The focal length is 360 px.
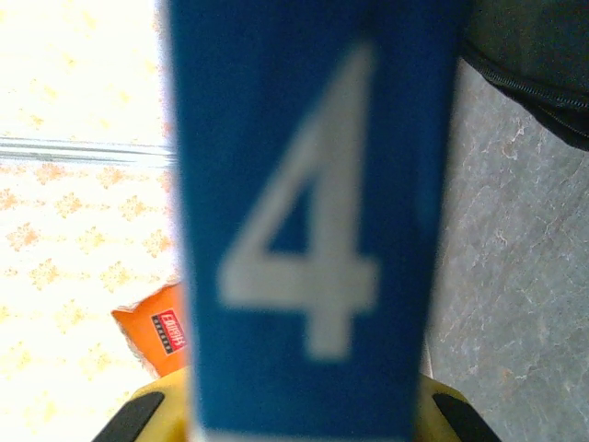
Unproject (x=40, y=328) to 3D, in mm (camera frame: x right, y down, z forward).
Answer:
(-432, 185, 597)

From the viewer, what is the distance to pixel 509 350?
0.359 metres

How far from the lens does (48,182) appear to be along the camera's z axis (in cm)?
71.9

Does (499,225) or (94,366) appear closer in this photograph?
(499,225)

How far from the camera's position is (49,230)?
0.675 m

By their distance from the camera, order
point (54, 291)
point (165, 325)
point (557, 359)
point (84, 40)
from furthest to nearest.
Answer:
point (54, 291), point (84, 40), point (557, 359), point (165, 325)

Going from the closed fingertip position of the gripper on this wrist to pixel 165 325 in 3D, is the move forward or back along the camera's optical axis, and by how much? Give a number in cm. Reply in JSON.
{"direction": "forward", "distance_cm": 5.4}

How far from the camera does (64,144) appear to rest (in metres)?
0.727

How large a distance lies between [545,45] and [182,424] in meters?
0.235

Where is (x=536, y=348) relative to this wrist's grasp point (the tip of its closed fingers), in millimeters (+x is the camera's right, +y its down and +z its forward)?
(216, 83, 230)

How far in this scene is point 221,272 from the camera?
0.147ft

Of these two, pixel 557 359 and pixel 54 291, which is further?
pixel 54 291

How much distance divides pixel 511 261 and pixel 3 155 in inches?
35.79

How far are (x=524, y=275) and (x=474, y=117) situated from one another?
0.674 ft

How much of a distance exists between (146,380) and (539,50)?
640 millimetres

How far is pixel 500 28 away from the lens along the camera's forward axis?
21.1cm

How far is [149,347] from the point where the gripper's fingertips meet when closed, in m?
0.081

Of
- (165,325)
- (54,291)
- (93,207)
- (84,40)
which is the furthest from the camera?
(93,207)

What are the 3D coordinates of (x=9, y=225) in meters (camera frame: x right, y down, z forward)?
(-0.545, 0.014, 0.673)

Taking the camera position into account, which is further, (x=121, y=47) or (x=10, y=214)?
(x=10, y=214)

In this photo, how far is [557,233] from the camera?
1.002 feet

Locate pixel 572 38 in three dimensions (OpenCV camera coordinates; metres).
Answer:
(0.136, -0.089, 0.177)

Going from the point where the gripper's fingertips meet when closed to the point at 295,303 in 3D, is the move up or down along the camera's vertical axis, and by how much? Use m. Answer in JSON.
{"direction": "up", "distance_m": 0.024}

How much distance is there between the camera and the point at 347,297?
0.148 ft

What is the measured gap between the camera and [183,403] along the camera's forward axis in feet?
0.199

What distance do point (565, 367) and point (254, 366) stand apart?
346mm
